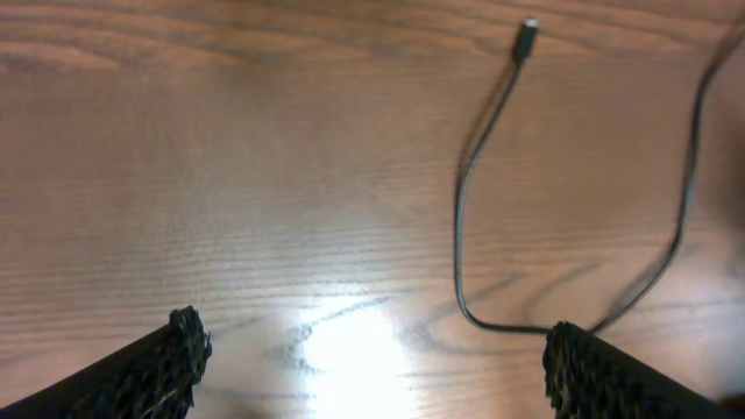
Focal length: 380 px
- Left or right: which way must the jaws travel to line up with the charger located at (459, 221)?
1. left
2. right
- 2
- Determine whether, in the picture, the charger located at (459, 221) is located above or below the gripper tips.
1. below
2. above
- 2
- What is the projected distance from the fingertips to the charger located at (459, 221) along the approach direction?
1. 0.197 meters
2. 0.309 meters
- 1
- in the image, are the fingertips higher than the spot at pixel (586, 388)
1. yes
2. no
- 1
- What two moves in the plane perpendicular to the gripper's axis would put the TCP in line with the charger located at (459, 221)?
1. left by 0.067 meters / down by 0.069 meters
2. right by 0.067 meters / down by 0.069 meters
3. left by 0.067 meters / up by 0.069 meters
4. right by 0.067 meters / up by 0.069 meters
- 2
